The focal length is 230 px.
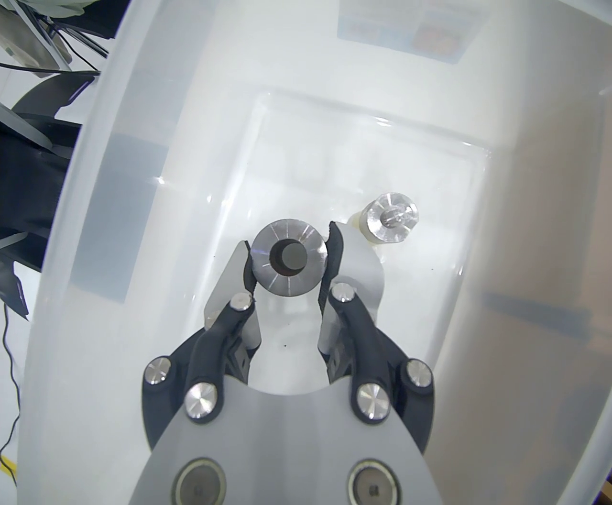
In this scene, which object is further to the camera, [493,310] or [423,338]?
[423,338]

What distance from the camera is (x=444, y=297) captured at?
0.150 m

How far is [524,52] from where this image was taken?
0.147 metres

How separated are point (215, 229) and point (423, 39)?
0.517 feet

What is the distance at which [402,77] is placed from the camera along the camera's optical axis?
0.155m

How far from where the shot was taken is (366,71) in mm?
158

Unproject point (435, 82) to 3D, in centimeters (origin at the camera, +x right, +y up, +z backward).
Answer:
(9.7, 11.4, -15.4)

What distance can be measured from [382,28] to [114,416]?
30.6 centimetres

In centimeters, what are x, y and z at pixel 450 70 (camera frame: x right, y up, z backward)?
(10.9, 12.4, -15.4)

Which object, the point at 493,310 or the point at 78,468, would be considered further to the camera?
the point at 78,468

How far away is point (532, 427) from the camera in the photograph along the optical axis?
10.4 cm

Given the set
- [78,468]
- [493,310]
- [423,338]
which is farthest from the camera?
[78,468]

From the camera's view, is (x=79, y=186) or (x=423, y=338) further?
(x=423, y=338)

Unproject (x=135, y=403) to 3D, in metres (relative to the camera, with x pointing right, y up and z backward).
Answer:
(-0.126, -0.123, -0.170)

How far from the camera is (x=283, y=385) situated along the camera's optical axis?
0.160 meters

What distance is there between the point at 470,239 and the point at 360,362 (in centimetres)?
13.1

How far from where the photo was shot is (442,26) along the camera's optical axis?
3.40 inches

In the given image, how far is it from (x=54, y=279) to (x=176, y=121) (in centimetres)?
14.0

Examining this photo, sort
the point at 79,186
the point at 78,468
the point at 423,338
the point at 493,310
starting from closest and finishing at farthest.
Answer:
the point at 79,186, the point at 493,310, the point at 423,338, the point at 78,468

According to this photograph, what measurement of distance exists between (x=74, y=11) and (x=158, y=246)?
1.342 feet

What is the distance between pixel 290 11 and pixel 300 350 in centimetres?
25.2

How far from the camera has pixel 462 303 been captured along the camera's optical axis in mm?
144

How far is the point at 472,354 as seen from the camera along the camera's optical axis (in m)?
0.136
